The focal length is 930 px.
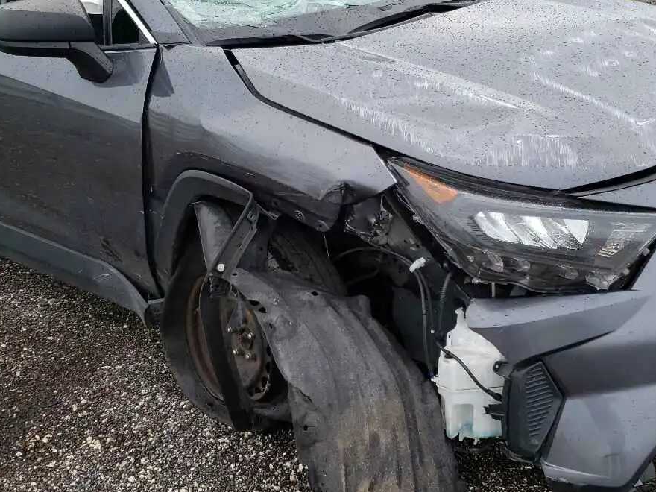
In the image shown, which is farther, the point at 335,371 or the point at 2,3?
the point at 2,3

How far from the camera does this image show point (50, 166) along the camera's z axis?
3.20 meters

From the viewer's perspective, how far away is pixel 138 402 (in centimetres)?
332

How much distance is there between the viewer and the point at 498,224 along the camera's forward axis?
219 centimetres

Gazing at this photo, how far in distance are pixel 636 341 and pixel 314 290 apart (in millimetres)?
872

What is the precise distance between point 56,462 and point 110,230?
78 cm

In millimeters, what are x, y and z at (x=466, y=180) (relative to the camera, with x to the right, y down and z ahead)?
(334, -158, 2243)

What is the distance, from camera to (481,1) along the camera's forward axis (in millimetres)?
3378

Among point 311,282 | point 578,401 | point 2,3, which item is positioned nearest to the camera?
point 578,401

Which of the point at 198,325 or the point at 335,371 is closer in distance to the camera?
the point at 335,371

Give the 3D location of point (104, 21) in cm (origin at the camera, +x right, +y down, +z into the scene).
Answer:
(-72, -72, 294)

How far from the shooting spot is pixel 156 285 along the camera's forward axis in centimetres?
307

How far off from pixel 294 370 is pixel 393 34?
44.5 inches

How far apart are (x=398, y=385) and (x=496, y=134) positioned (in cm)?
71

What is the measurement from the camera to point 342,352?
247 cm

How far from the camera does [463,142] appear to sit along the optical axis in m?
2.29

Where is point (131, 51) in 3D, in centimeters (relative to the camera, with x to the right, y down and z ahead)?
(-61, -61, 286)

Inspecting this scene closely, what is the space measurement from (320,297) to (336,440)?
0.39m

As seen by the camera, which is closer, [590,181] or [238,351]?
[590,181]

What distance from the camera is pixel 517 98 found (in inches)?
97.0

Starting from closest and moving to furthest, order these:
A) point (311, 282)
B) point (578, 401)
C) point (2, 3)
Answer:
point (578, 401), point (311, 282), point (2, 3)

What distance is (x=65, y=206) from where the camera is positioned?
3.23 metres

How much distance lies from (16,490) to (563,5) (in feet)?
8.23
